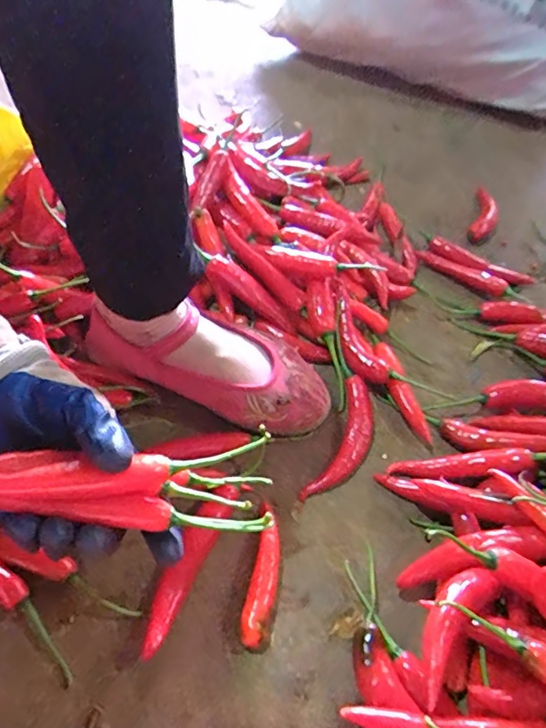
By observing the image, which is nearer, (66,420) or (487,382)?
(66,420)

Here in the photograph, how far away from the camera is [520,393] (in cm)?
43.9

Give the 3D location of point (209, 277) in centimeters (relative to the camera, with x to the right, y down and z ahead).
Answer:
(-6.2, -8.5, 48.5)

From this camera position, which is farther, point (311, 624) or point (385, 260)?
point (385, 260)

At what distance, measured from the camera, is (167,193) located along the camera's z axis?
32.9 cm

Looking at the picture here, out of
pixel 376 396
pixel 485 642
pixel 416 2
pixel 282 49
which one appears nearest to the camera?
pixel 485 642

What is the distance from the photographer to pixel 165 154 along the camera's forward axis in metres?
0.31

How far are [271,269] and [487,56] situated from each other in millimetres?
542

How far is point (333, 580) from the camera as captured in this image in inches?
14.55

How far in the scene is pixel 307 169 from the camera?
59.2cm

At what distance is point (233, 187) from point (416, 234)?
8.69 inches

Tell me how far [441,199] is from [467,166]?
6.8 centimetres

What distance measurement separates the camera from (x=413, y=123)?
2.469ft

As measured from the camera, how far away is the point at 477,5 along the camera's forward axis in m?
0.70

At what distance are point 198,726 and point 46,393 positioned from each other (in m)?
0.23

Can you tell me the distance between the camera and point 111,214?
0.35 m

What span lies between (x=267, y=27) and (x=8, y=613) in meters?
0.97

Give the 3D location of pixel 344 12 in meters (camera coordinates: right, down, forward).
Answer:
(0.117, -0.572, 0.809)

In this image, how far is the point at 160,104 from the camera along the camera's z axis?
0.942 ft

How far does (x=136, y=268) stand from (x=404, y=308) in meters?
0.29

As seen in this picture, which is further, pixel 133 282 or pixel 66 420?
pixel 133 282

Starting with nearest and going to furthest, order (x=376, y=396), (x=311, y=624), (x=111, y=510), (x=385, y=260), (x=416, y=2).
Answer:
(x=111, y=510)
(x=311, y=624)
(x=376, y=396)
(x=385, y=260)
(x=416, y=2)

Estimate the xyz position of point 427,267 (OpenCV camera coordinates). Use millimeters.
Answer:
(172, -107, 555)
